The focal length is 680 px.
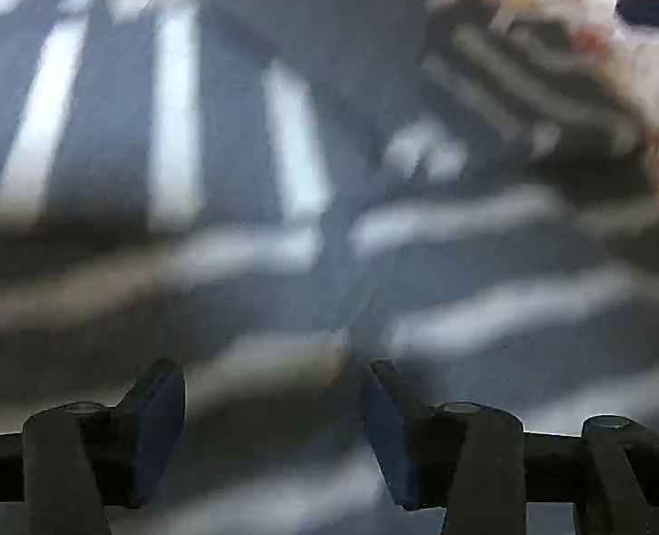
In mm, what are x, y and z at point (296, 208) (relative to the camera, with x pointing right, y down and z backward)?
(-10, -18, -208)

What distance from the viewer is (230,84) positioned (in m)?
0.22

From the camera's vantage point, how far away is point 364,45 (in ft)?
0.85

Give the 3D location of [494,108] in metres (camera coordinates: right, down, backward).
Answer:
(0.067, -0.063, -0.262)

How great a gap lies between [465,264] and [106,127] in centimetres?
11.8

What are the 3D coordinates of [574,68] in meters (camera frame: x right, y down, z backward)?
(0.126, -0.098, -0.317)

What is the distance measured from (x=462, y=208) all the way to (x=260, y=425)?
4.07 inches

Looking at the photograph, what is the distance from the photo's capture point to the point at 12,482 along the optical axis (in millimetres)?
88

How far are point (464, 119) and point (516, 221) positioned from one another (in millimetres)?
50

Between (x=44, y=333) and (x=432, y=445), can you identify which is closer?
(x=432, y=445)

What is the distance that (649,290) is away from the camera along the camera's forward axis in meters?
0.22

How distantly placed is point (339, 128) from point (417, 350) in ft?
0.28

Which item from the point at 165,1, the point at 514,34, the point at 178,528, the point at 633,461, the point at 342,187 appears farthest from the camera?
the point at 514,34

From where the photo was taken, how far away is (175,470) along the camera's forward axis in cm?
15.2

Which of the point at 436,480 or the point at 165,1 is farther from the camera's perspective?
the point at 165,1

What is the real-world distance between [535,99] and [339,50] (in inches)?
3.65

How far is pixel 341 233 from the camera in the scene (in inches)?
8.12

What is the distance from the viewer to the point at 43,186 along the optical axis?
17.5 cm

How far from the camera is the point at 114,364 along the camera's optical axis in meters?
0.17

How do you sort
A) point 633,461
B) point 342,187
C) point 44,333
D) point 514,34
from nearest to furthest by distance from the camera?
point 633,461, point 44,333, point 342,187, point 514,34

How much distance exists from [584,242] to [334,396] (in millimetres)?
111

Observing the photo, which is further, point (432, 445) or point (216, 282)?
point (216, 282)

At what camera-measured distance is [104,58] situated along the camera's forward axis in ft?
0.71
